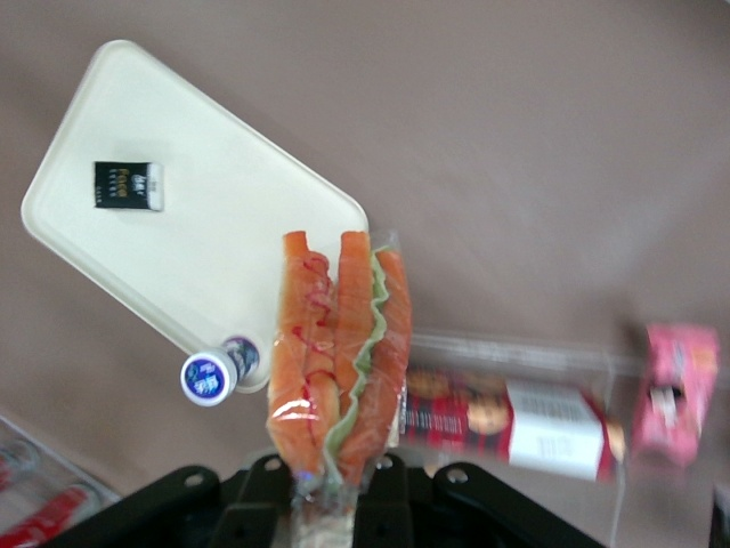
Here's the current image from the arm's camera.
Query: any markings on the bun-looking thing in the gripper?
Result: It has thin red squiggly lines and a wavy green strip running lengthwise.
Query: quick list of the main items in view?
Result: white tray, small black box, blue-and-white capped bottle, wrapped hot dog buns, red cookie pack, pink packet, red items in clear bin, black gripper
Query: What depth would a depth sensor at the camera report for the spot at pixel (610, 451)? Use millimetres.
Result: 372 millimeters
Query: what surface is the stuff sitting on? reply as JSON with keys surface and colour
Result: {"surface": "plain smooth tabletop or floor", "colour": "greyish brown"}
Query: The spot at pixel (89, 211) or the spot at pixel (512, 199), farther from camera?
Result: The spot at pixel (89, 211)
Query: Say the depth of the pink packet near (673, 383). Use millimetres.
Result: 400 millimeters
